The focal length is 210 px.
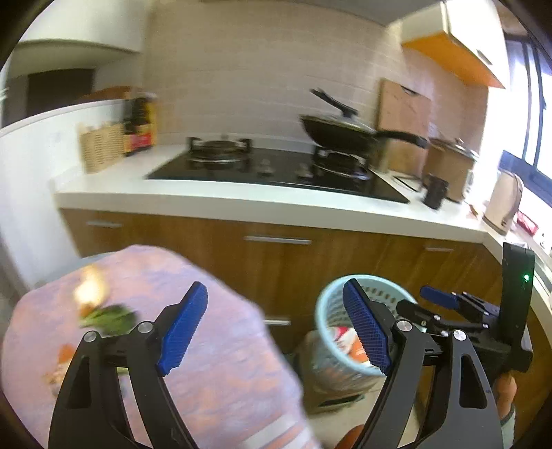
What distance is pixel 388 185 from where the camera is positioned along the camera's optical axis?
597 mm

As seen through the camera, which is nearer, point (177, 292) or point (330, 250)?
point (177, 292)

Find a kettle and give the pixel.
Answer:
[504, 204]

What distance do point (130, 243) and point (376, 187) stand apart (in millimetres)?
710

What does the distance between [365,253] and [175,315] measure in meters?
0.506

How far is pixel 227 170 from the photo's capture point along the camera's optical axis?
526mm

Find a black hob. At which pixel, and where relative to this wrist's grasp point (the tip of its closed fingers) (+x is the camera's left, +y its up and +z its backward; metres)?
(276, 173), offset (-0.001, 0.179, -0.407)

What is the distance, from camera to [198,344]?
0.251m

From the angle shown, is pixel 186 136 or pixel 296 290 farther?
pixel 186 136

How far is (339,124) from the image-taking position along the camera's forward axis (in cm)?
50.7

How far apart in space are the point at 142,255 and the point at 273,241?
0.938 ft

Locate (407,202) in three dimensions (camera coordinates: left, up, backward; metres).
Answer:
(-0.367, 0.072, -0.508)

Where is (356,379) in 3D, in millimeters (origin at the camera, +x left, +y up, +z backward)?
(-165, -311, -335)

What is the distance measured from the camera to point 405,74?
2.243ft

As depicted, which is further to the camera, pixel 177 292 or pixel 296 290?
pixel 296 290

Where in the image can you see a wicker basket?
(100,147)

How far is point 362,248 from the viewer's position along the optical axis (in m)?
0.496

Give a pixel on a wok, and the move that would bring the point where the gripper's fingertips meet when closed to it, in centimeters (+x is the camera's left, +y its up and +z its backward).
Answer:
(342, 133), offset (-18.3, 30.0, -39.9)

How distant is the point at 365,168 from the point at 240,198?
19.80 inches

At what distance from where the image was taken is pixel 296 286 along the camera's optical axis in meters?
0.562

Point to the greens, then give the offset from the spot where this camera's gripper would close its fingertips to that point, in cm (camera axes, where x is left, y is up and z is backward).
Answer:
(107, 318), offset (24.4, -9.4, -8.2)

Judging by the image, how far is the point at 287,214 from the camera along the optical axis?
423 millimetres
